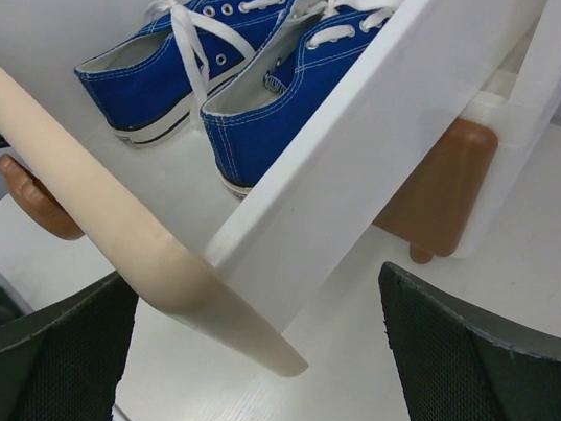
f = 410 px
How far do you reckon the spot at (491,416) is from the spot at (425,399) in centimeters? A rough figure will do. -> Roughly 3 centimetres.
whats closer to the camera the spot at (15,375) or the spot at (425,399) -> The spot at (15,375).
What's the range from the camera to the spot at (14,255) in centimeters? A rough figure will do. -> Roughly 68 centimetres.
